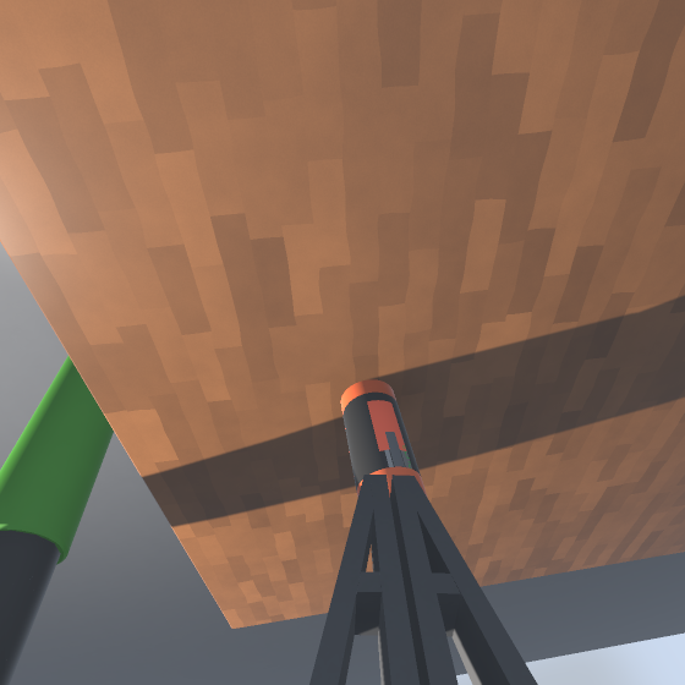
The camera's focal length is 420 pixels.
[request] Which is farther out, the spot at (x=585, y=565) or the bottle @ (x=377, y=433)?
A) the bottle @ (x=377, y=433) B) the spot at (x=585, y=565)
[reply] B
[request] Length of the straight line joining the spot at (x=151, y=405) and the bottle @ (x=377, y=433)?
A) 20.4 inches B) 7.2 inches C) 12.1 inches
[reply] B
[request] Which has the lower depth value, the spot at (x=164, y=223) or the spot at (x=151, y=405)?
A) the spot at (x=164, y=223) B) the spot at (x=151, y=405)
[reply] A
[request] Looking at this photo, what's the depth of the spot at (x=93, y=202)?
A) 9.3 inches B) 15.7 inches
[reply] A
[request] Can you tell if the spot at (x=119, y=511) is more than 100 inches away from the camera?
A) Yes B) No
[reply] B
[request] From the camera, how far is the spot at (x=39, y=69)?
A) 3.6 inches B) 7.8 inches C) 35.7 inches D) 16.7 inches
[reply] B
